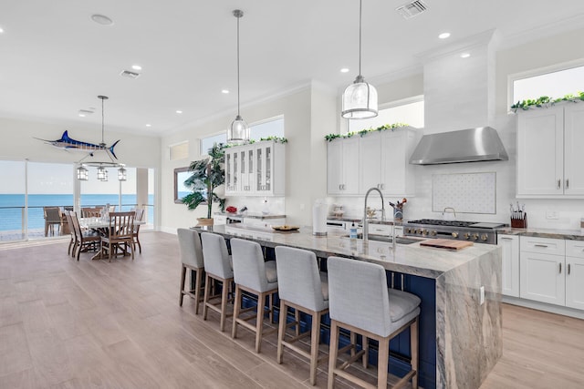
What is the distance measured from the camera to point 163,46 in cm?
449

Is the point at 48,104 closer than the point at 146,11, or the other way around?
the point at 146,11

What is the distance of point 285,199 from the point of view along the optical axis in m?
6.28

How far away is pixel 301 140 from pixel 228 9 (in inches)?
107

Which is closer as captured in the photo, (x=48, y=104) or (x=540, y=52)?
(x=540, y=52)

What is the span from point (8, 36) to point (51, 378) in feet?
14.3

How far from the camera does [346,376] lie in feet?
6.57

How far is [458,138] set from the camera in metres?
4.25

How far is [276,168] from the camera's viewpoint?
6.08 m

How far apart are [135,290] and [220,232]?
1.95 metres

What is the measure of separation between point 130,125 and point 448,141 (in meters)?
8.75

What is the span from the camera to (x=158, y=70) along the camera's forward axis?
210 inches

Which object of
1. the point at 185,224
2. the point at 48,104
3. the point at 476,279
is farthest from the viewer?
the point at 185,224

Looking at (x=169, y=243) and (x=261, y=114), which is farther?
(x=169, y=243)

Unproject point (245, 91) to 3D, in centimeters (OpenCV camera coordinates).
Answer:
(-93, -207, 636)

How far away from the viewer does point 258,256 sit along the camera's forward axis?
2.63 meters

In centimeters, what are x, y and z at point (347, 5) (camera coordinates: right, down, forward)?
(61, -210, 351)

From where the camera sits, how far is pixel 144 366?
2480mm

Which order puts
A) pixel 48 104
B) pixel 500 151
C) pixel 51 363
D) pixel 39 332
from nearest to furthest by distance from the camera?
pixel 51 363 → pixel 39 332 → pixel 500 151 → pixel 48 104

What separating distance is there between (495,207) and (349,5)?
319 centimetres

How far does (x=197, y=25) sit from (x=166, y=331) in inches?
139

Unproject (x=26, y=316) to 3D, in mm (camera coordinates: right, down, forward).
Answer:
(-2935, 1349, 3488)

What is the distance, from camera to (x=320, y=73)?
5410 millimetres
